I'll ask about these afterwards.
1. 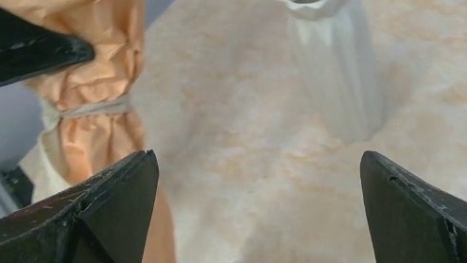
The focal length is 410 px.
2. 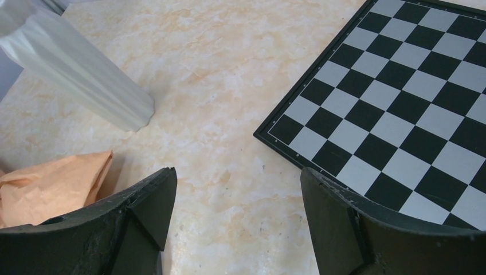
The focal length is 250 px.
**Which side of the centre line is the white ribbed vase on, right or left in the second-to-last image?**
Right.

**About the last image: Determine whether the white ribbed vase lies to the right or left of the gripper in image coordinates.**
Left.

